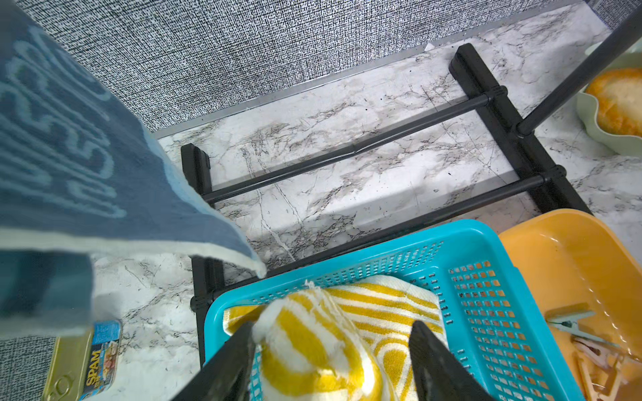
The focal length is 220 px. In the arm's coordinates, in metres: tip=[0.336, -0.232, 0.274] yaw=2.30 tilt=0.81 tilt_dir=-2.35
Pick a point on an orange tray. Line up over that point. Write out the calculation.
Orange tray: at (576, 265)
Going straight down, the gripper lands at: (340, 301)
Offset right in the image: about 0.335 m
Offset up in the image: about 0.046 m
Image right, in the arm's axes = (cos(yaw), sin(yaw)) = (cos(2.30), sin(2.30)) = (-0.666, 0.746)
Image up, in the arm's axes = (-sin(yaw), cos(yaw)) = (-0.746, -0.666)
Move = offset right * image right + offset up * image up = 0.335 * (-0.666, 0.746) + 0.046 * (-0.746, -0.666) = (-0.257, 0.219) m
New position = tip + move = (0.336, -0.232) + (-0.257, 0.219) = (0.079, -0.013) m
Length of the move = sqrt((-0.257)^2 + 0.219^2) = 0.338 m
Already lined up (within 0.02 m)? 0.338 >= 0.02, so no
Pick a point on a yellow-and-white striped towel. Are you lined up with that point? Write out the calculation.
Yellow-and-white striped towel: at (375, 306)
Going straight down, the gripper lands at: (340, 301)
Offset right in the image: about 0.043 m
Offset up in the image: about -0.003 m
Image right, in the arm's axes = (cos(yaw), sin(yaw)) = (cos(2.30), sin(2.30)) = (-0.666, 0.746)
Image up, in the arm's axes = (-sin(yaw), cos(yaw)) = (-0.746, -0.666)
Move = offset right * image right + offset up * image up = 0.043 * (-0.666, 0.746) + (-0.003) * (-0.746, -0.666) = (-0.026, 0.034) m
New position = tip + move = (0.336, -0.232) + (-0.026, 0.034) = (0.310, -0.198) m
Length of the move = sqrt((-0.026)^2 + 0.034^2) = 0.043 m
Lined up (within 0.02 m)? 0.043 >= 0.02, so no
